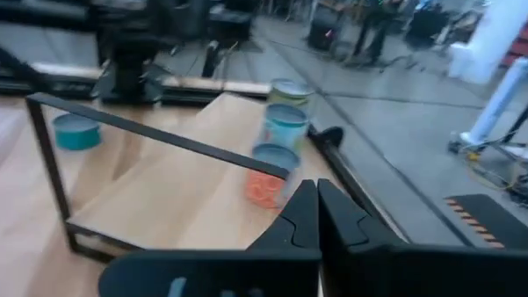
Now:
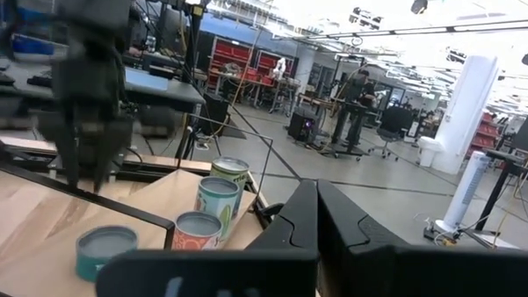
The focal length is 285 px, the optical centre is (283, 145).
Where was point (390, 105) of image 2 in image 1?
[418, 7]
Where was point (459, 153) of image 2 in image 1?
[493, 61]
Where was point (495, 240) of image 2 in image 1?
[522, 152]
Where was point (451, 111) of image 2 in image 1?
[492, 12]
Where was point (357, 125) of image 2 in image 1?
[381, 33]
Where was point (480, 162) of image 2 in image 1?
[522, 71]
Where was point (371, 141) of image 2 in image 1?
[395, 50]
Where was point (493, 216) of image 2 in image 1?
[524, 129]
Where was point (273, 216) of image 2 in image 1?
[327, 140]
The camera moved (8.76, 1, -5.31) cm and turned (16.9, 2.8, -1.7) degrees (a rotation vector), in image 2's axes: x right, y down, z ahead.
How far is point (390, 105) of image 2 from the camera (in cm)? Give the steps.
Match in image 1: (418, 7)
Lens distortion: small
With the camera's turn undone = (418, 7) rotated by (-16.9, -2.8, 1.7) degrees = (393, 105)
Shift in x = 393 − 390 = 3 px, too small to triangulate
Depth ≈ 525.3 cm
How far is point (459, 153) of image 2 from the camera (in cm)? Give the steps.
Match in image 1: (493, 61)
Lens distortion: small
With the camera's turn undone = (493, 61) rotated by (-16.9, -2.8, 1.7) degrees = (466, 154)
Shift in x = 466 − 459 = 7 px, too small to triangulate
Depth ≈ 440.0 cm
